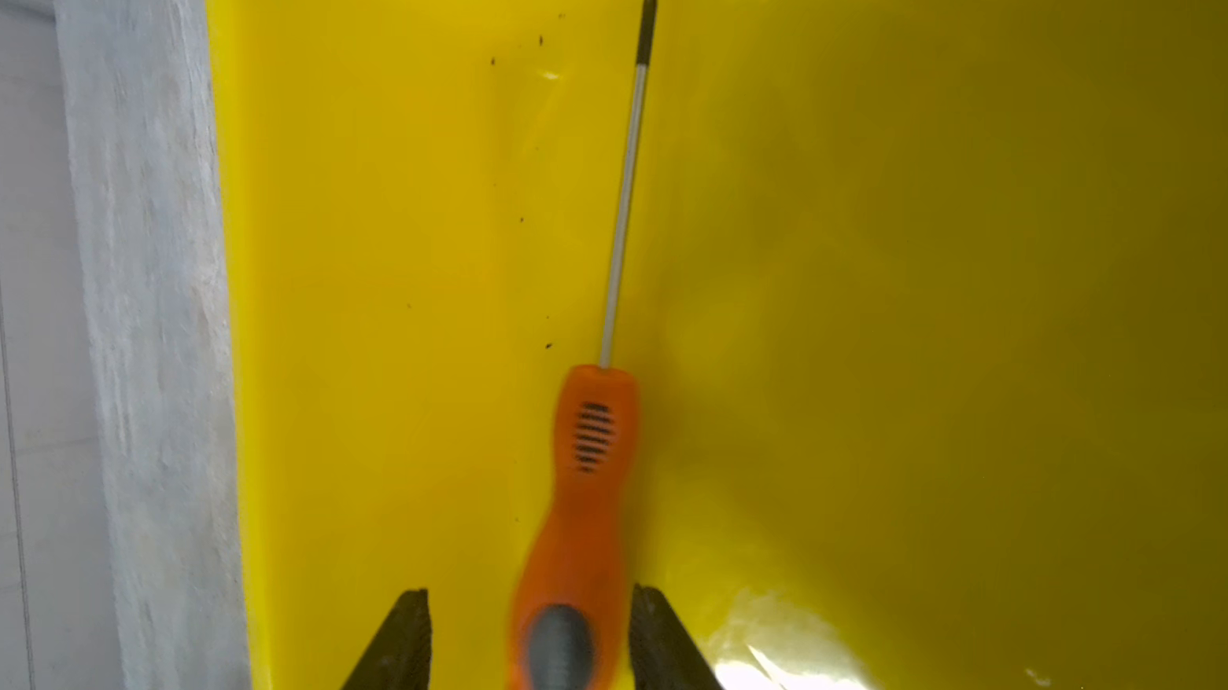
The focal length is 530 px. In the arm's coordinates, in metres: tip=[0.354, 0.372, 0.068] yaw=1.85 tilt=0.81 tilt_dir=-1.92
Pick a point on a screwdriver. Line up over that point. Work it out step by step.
Screwdriver: at (580, 505)
Where the gripper would land: (658, 517)
Offset right in the picture ≈ -0.011 m
Offset up in the picture ≈ 0.005 m
Picture right, in the arm's axes = (cos(yaw), sin(yaw)) = (cos(1.85), sin(1.85)) = (-0.276, 0.961)
Picture up, in the arm's axes = (-sin(yaw), cos(yaw)) = (-0.961, -0.276)
Move = offset right × picture right + offset up × picture up = -0.011 × (-0.276, 0.961) + 0.005 × (-0.961, -0.276) = (-0.002, -0.012) m
Goal = tip + move = (0.354, 0.372) + (-0.002, -0.012) = (0.352, 0.360) m
Distance to move = √((-0.002)² + (-0.012)²) = 0.012 m
Lined up already (within 0.02 m)? 0.012 < 0.02, so yes
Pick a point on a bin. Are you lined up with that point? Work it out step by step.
Bin: at (374, 135)
Where the gripper would land: (658, 517)
Offset right in the picture ≈ -0.049 m
Offset up in the picture ≈ 0.087 m
Picture right, in the arm's axes = (cos(yaw), sin(yaw)) = (cos(1.85), sin(1.85)) = (-0.276, 0.961)
Picture up, in the arm's axes = (-sin(yaw), cos(yaw)) = (-0.961, -0.276)
Move = offset right × picture right + offset up × picture up = -0.049 × (-0.276, 0.961) + 0.087 × (-0.961, -0.276) = (-0.070, -0.071) m
Goal = tip + move = (0.354, 0.372) + (-0.070, -0.071) = (0.284, 0.301) m
Distance to move = √((-0.070)² + (-0.071)²) = 0.100 m
Lined up (within 0.02 m)? 0.100 ≥ 0.02, so no
